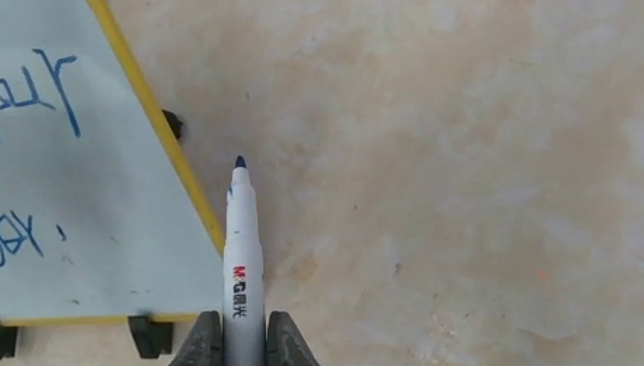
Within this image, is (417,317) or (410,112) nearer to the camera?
(417,317)

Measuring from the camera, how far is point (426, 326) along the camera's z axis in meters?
0.327

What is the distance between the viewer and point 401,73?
37.1cm

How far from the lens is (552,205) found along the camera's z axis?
31.9cm

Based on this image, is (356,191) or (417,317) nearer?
(417,317)

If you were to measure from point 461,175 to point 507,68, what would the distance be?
64 millimetres

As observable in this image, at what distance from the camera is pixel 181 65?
1.446 feet

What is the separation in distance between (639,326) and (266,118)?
0.790ft

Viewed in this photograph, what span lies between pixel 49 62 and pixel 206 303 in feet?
0.507

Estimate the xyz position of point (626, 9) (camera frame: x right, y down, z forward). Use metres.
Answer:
(0.154, -0.087, 0.331)

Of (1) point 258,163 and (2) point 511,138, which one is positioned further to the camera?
(1) point 258,163

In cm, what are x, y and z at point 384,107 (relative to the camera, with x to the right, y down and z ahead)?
(3.6, -4.4, 37.0)

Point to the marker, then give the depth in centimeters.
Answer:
(241, 258), 14.7 centimeters

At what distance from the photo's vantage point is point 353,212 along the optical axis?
0.361 m

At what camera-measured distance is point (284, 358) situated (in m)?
0.106

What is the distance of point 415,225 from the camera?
13.55 inches

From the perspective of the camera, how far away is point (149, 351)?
1.182ft

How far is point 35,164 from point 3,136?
0.021 meters
